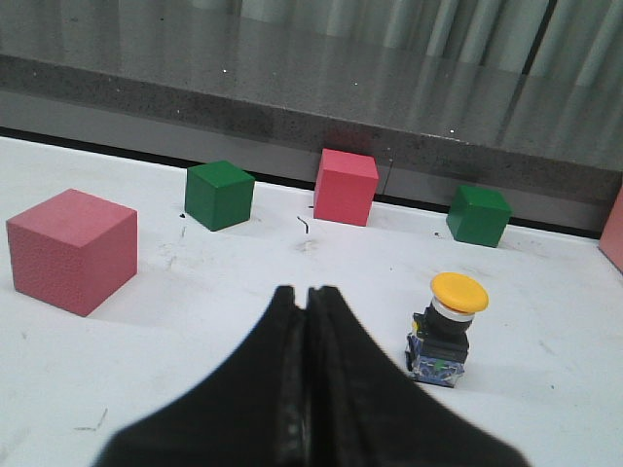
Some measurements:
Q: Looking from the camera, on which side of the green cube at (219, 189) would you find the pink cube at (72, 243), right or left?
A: left
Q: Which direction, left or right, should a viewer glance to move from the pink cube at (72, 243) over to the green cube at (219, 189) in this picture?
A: right
